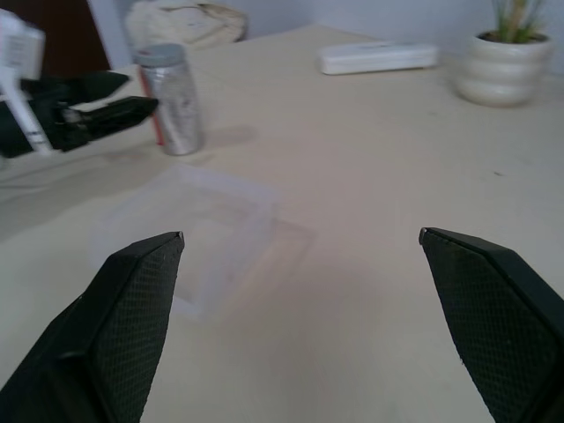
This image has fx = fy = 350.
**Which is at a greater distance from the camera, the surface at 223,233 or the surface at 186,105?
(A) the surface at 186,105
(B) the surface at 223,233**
A

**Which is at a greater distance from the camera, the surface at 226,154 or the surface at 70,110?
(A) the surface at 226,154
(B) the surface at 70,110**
A

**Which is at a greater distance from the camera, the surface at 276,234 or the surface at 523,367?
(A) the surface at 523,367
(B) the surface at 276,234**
B

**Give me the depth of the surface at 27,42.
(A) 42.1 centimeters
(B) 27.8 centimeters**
B

